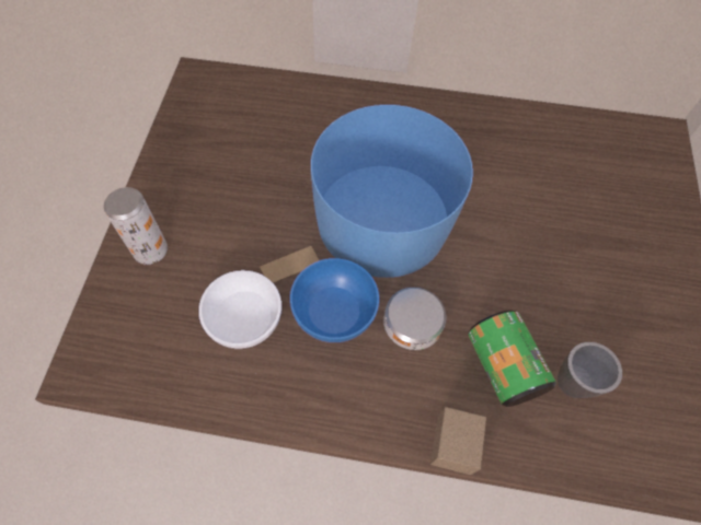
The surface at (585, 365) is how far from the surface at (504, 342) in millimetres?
138

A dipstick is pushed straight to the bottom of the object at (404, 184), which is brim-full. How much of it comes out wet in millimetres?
133

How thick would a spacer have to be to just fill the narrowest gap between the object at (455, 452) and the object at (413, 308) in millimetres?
94

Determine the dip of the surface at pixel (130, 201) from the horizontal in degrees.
0

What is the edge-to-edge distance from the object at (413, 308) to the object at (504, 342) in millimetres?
33

